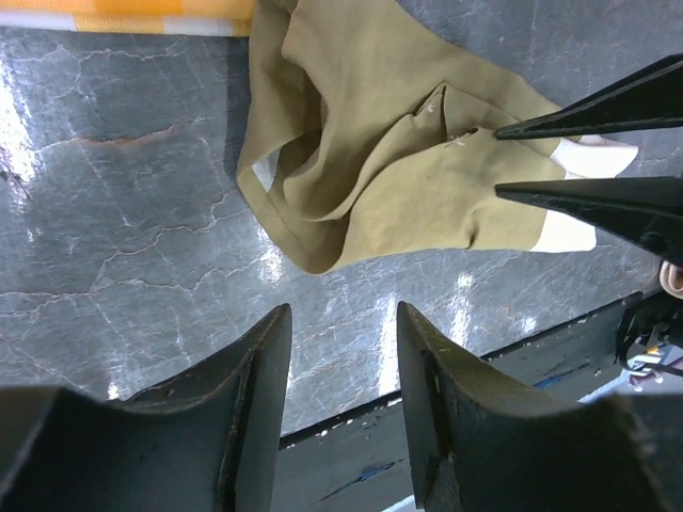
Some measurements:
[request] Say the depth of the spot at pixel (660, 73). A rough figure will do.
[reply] 0.13 m
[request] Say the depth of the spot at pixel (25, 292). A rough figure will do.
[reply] 0.16 m
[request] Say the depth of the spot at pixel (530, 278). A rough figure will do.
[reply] 0.31 m
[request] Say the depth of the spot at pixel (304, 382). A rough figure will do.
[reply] 0.24 m
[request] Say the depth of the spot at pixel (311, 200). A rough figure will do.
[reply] 0.18 m
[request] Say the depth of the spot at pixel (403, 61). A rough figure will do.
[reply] 0.18 m
